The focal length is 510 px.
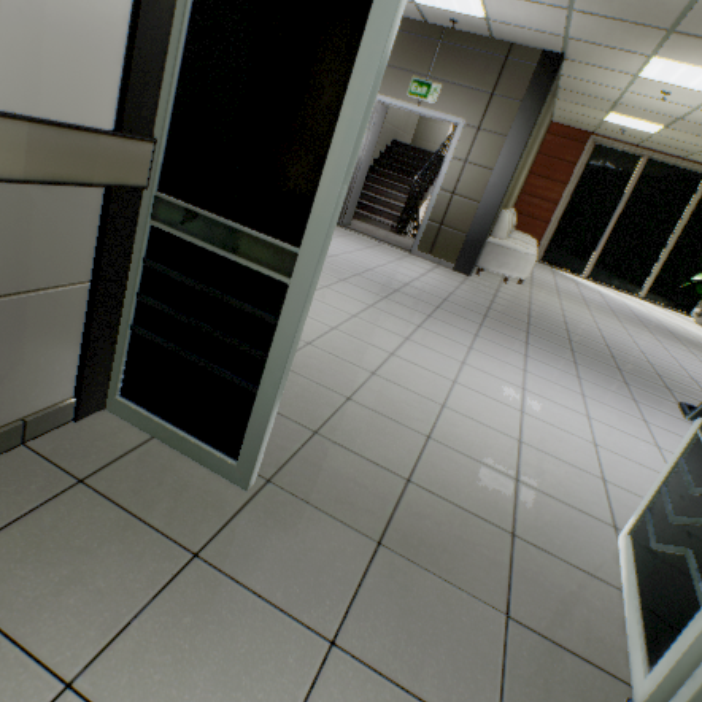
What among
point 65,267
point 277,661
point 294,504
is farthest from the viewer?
point 294,504

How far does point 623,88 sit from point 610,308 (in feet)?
12.7

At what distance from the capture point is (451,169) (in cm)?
794

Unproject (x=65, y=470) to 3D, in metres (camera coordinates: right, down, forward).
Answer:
(-1.02, 0.43, 1.76)

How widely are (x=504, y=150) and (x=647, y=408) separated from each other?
4531mm

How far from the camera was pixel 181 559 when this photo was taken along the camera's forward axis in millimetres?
1603

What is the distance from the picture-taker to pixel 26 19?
47.2 inches

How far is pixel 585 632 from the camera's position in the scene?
76.8 inches

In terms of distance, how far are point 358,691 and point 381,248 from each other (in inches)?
283

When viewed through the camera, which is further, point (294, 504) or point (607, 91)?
point (607, 91)

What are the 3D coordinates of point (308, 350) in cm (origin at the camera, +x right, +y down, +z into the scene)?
(-30, -1, 345)

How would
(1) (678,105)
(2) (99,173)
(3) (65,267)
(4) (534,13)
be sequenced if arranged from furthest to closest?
1. (1) (678,105)
2. (4) (534,13)
3. (3) (65,267)
4. (2) (99,173)

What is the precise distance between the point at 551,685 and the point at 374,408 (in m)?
1.56

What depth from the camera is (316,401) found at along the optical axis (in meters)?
2.84

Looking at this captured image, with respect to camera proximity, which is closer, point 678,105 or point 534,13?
point 534,13

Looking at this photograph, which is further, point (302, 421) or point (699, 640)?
point (302, 421)

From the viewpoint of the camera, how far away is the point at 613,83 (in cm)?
776

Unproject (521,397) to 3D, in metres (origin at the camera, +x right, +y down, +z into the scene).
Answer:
(1.27, 0.35, 3.97)

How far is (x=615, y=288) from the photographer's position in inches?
523

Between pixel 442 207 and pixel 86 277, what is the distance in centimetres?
710

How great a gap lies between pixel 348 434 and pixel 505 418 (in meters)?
1.36

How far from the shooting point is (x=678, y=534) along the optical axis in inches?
79.8

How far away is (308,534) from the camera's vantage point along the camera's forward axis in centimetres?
190
